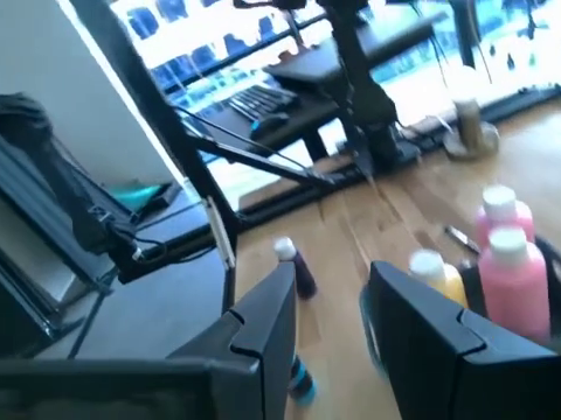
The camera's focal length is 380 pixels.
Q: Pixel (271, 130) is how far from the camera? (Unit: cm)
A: around 108.1 centimetres
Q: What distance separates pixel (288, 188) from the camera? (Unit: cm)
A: around 87.5 centimetres
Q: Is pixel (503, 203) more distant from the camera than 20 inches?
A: no
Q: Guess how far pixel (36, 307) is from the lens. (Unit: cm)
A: around 256.9 centimetres
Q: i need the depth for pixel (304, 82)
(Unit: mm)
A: around 1193 millimetres
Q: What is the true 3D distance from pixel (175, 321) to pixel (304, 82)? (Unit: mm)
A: around 1497 millimetres
